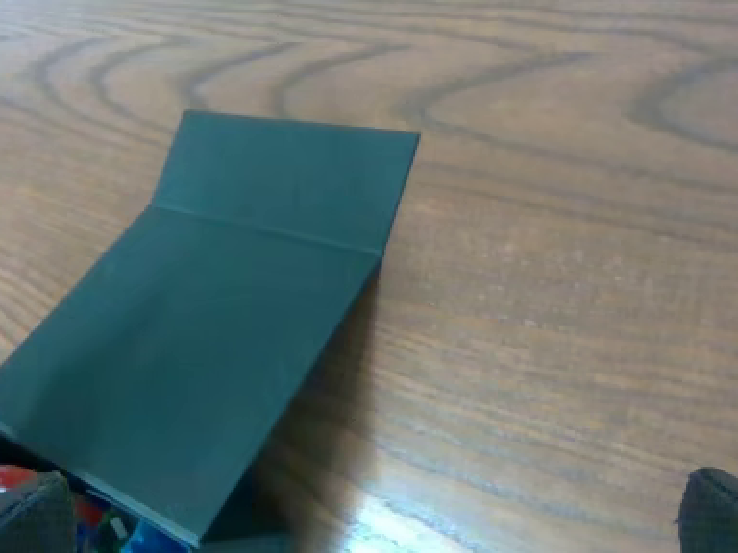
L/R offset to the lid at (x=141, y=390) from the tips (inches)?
My estimate is 5.1 in left.
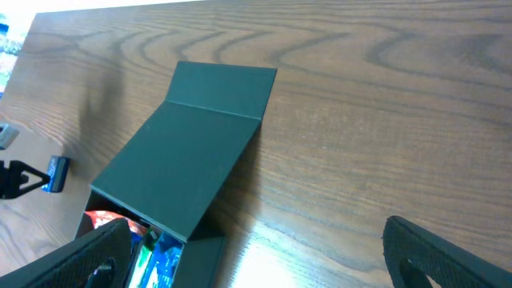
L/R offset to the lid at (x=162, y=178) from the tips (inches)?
My estimate is 4.8 in left.
